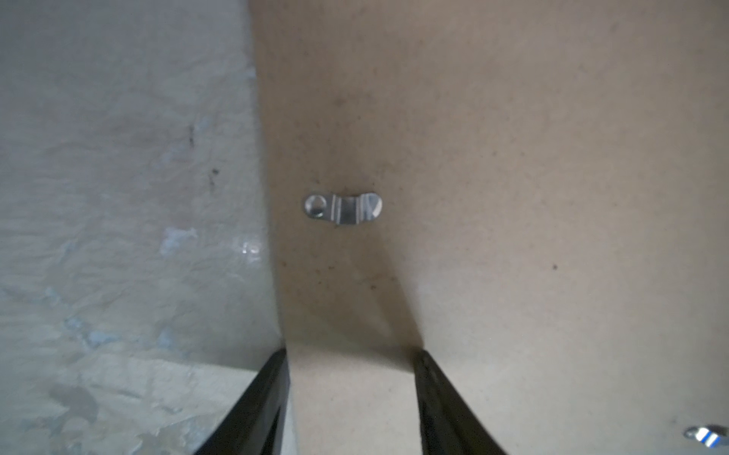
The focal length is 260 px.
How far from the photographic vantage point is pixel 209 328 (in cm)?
9.1

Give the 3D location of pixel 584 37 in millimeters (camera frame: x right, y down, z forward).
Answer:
(60, -43, 65)

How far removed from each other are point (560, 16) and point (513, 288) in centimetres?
7.6

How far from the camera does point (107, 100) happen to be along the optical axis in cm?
6.4

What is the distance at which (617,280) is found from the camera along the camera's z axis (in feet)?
0.304

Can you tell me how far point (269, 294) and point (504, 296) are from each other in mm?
85

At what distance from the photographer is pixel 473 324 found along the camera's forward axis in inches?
3.82

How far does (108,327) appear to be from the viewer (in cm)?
8.8

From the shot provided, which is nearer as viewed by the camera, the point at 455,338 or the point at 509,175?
the point at 509,175

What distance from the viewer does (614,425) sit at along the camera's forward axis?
124 millimetres

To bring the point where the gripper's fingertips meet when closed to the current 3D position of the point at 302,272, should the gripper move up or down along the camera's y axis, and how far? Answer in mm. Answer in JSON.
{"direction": "up", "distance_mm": 35}

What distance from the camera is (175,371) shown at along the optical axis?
0.097 metres

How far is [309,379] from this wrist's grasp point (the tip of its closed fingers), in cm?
2.0

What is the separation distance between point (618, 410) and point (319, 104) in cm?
18.2

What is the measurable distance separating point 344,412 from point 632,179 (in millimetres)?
131

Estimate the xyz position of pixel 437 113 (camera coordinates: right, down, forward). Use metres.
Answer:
(0.024, -0.027, 0.070)

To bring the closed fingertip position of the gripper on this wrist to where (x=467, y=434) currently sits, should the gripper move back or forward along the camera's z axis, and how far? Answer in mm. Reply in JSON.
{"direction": "back", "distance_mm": 35}

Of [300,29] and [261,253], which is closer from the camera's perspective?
[300,29]

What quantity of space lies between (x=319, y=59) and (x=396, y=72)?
0.065ft

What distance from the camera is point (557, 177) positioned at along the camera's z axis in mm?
77

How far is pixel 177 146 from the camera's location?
69mm

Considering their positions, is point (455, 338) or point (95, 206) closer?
point (95, 206)

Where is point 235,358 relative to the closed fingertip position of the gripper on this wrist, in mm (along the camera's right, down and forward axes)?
(-43, -2, 2)

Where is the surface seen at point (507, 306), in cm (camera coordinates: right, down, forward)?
(5.8, 3.0, 9.5)
